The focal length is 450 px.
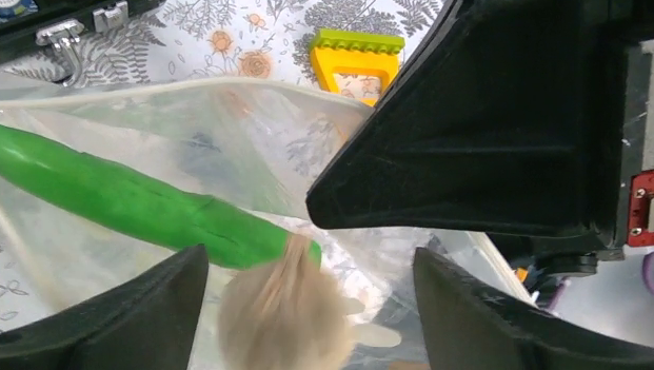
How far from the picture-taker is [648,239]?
10.8cm

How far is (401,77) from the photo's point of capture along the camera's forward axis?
0.430 ft

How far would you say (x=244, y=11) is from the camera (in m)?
0.44

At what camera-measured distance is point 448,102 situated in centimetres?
12.0

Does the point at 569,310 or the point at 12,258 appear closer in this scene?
the point at 12,258

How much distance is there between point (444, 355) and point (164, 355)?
0.07 m

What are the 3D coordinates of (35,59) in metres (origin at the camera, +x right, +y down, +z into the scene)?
(-0.232, -0.099, 0.353)

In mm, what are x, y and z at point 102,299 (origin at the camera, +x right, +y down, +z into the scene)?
(-48, 24, 94)

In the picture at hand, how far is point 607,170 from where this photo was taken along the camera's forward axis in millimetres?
105

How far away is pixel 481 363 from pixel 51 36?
14.46 inches

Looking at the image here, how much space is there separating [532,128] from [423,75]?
0.03 meters

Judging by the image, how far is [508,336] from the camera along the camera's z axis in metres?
0.08

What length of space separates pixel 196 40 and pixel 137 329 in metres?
0.37

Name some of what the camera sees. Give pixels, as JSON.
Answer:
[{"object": "long green pepper", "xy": [120, 201]}, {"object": "white garlic bulb", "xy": [282, 312]}, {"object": "zip-top bag", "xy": [182, 142]}]

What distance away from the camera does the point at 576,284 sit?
522 mm

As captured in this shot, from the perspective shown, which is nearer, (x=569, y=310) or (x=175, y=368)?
(x=175, y=368)

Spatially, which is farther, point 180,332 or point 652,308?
point 652,308

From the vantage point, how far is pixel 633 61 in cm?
9.0
